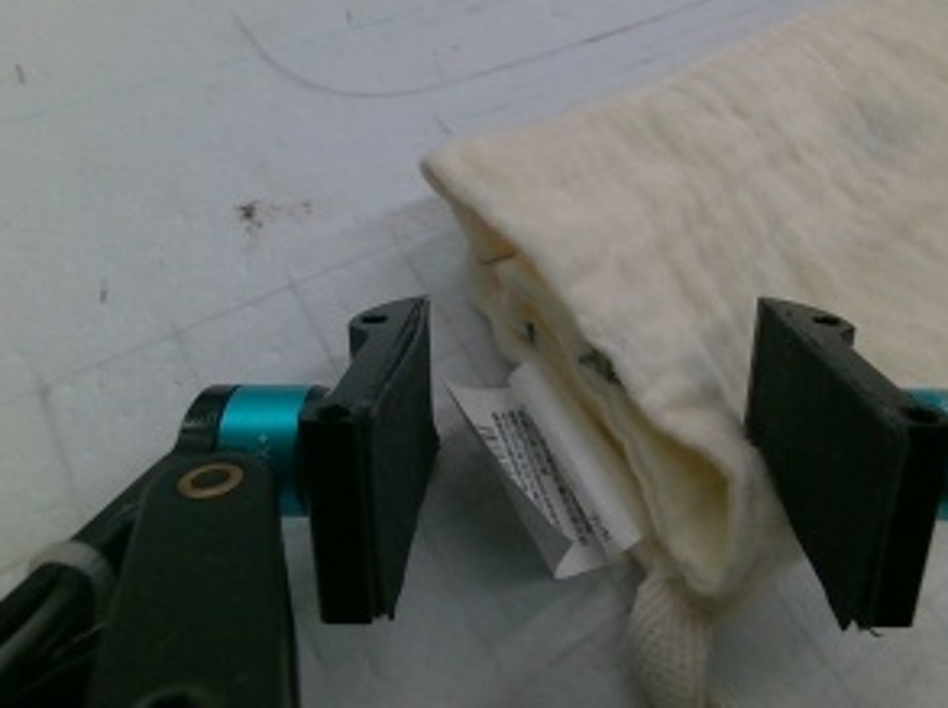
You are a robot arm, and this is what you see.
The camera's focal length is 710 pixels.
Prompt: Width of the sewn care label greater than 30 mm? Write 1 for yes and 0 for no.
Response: 0

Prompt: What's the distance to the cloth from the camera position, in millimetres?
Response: 140

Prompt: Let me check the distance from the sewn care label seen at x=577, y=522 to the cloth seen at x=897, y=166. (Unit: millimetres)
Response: 103

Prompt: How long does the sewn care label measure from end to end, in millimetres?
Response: 26

